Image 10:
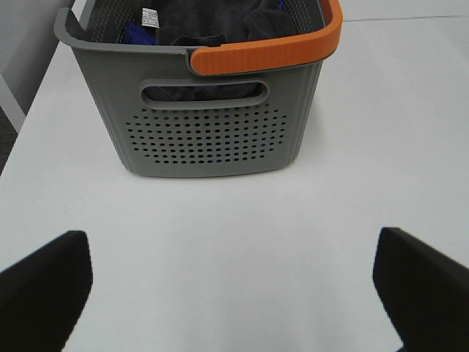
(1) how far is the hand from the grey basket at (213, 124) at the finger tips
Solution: 26.0 centimeters
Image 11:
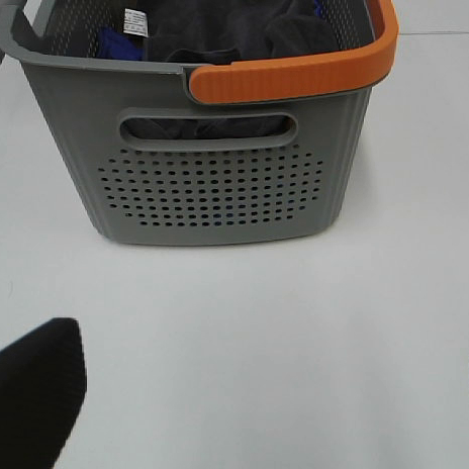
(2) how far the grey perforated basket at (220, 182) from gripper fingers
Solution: 26.8 centimeters
